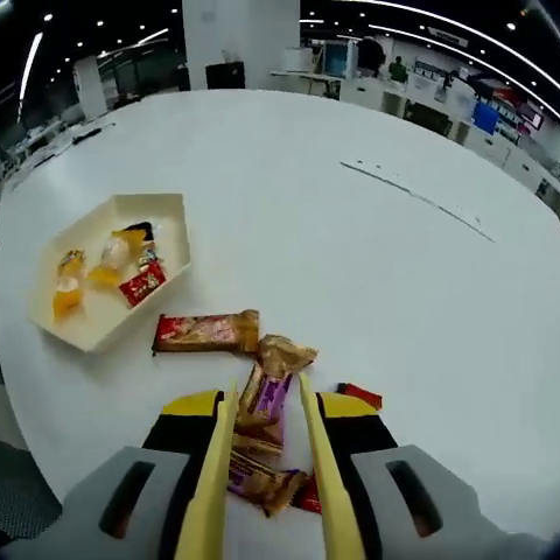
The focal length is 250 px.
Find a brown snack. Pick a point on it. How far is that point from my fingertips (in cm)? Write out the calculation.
Where the fingertips would meet: at (291, 385), depth ≈ 12.8 cm
Brown snack: at (209, 333), depth ≈ 17.9 cm
Forward = object depth - fingertip depth = 17.9 - 12.8 = 5.1 cm
Right of the fingertips ≈ -5.7 cm
Down from the fingertips ≈ -1.9 cm
Distance = √(forward² + right² + down²) = √(5.1² + (-5.7)² + (-1.9)²) = 7.9 cm
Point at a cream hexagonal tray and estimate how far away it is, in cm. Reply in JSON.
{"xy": [92, 326], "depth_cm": 18.9}
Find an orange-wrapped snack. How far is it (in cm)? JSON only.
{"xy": [69, 292], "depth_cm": 18.8}
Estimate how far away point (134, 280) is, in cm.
19.7
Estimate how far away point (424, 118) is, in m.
2.001
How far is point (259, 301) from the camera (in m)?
0.212
